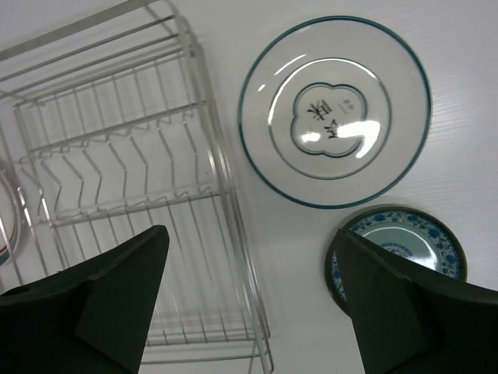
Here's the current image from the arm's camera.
<question>Still short of the dish rack at (111, 136) after the jaws advance 13 cm straight ahead?
A) Yes
B) No</question>
<answer>A</answer>
<question>Please estimate how far the small teal patterned plate at (407, 231) lies ahead of the gripper tips along its pointing axis.
A) 4.5 cm
B) 7.0 cm
C) 10.8 cm</question>
<answer>C</answer>
<question>To grab the dish rack at (111, 136), do I steer left or right?
A) right
B) left</question>
<answer>B</answer>
